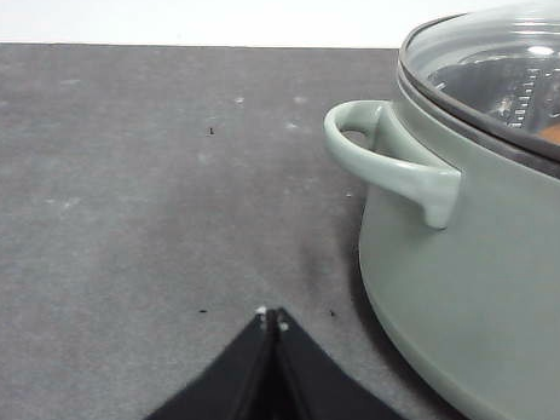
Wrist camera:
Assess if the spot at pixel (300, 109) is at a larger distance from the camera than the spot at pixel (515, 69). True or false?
true

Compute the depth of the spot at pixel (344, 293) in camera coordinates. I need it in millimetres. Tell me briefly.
Approximately 323 mm.

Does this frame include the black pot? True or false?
false

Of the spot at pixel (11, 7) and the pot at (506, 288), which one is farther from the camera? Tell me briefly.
The spot at pixel (11, 7), I'd say.

